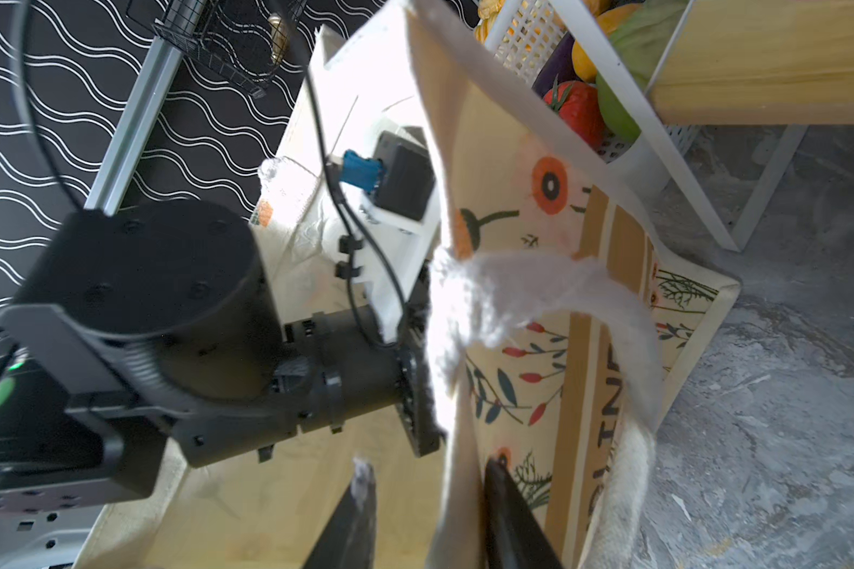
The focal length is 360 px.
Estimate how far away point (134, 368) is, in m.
0.110
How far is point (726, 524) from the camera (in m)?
0.226
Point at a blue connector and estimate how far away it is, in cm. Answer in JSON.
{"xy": [361, 169], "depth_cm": 16.2}
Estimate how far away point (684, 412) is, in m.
0.260
